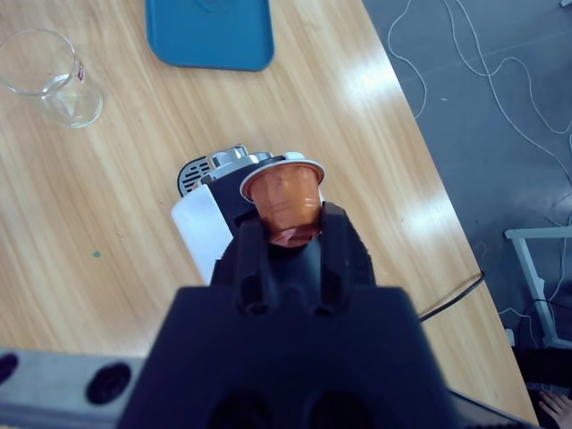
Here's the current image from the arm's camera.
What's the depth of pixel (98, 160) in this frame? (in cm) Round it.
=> 32 cm
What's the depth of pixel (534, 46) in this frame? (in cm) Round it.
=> 177 cm
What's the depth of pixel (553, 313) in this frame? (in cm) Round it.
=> 158 cm
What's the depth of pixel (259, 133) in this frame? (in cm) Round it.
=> 38 cm
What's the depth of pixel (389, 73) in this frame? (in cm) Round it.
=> 46 cm
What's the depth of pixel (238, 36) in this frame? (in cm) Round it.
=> 38 cm
